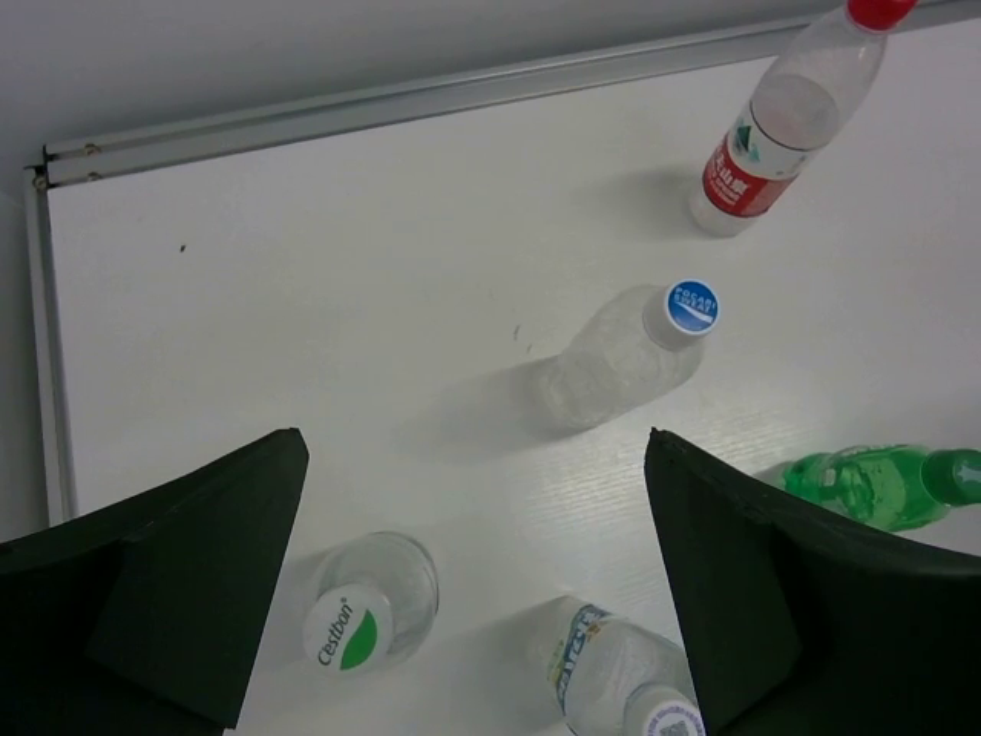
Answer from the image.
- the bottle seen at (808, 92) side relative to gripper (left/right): right
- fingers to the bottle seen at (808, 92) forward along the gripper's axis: 29.1 cm
